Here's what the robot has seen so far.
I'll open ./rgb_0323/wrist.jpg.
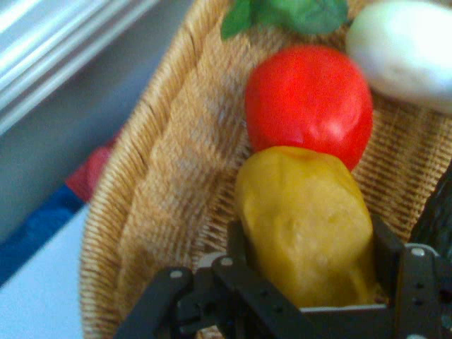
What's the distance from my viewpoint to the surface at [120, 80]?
55.2 cm

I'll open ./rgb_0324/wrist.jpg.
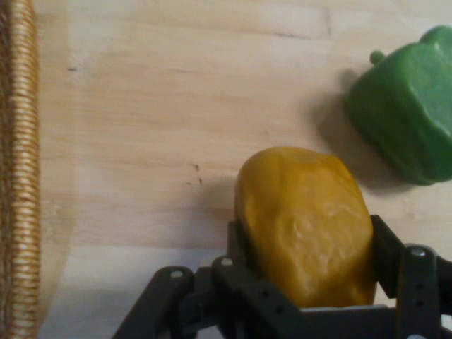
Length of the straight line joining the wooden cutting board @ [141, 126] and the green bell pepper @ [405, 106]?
14.9 cm

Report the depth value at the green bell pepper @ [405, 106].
22.3 cm

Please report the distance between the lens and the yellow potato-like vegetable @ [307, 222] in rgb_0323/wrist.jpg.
15.6 cm

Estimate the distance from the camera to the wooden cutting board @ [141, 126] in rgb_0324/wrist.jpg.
26.0 cm

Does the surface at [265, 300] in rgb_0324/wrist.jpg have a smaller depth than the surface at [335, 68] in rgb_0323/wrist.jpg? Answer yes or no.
yes

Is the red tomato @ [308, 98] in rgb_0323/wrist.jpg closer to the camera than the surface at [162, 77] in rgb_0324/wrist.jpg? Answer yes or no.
yes

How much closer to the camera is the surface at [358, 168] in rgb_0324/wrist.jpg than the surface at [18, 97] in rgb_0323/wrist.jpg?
11.7 cm

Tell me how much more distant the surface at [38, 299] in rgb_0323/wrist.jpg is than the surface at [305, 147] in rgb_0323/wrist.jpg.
5.4 cm

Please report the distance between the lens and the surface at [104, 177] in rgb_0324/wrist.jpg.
25.0 cm

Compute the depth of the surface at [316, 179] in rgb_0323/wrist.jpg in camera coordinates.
16.7 cm

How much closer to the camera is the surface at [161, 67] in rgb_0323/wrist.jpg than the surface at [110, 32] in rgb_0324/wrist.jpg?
5.4 cm

